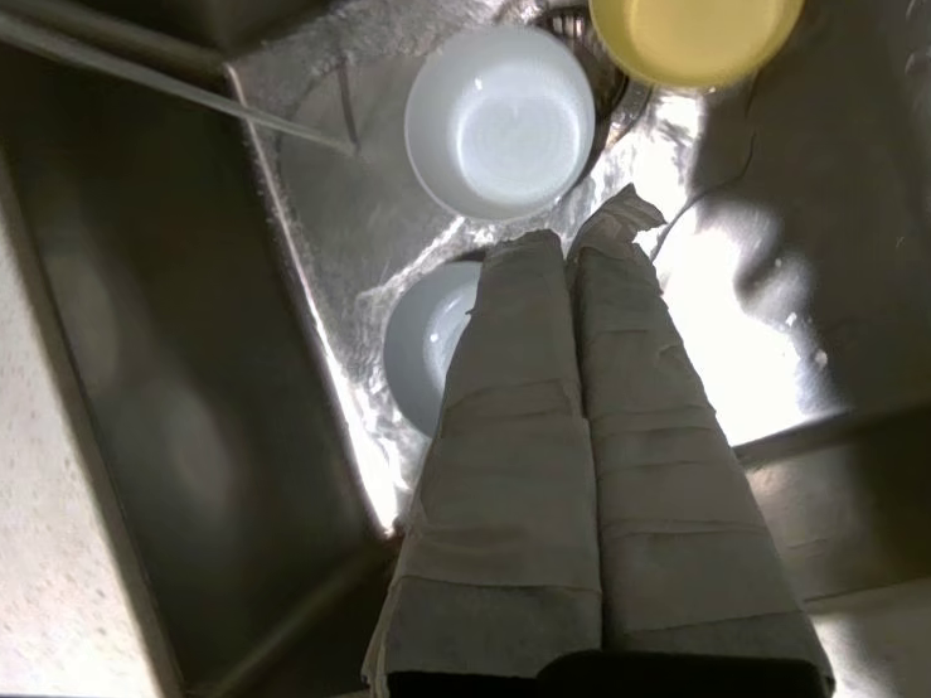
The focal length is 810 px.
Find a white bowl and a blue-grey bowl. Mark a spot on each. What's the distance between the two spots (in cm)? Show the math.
White bowl: pixel (499, 121), depth ~ 52.5 cm
Blue-grey bowl: pixel (427, 338), depth ~ 55.6 cm
Gap across the image ~ 14.9 cm
Depth gap = 55.6 - 52.5 = 3.1 cm
Total distance = sqrt(gap across the image**2 + depth gap**2) = sqrt(14.9**2 + 3.1**2) = 15.2 cm
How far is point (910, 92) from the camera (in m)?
0.454
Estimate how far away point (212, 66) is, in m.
0.582
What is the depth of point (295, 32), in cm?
56.9
